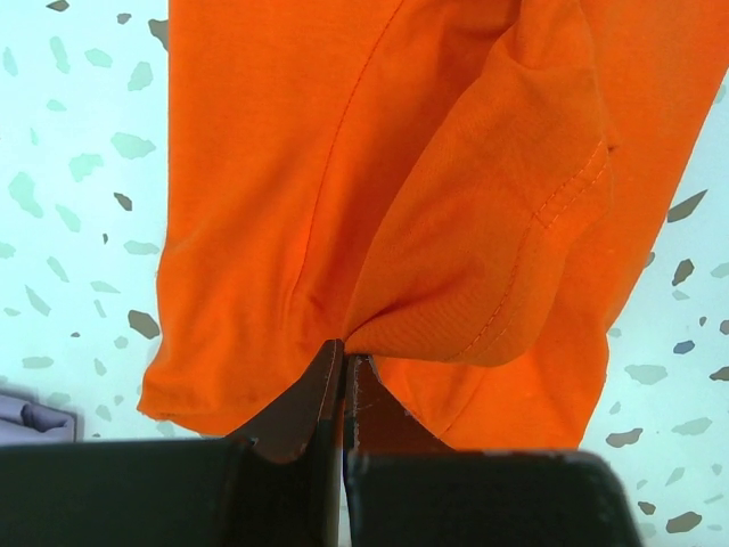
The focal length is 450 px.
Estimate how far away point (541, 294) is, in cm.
15.8
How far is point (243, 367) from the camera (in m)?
0.225
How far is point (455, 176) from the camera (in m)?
0.157
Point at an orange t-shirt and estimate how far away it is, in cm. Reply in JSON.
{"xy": [431, 182], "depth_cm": 15.7}
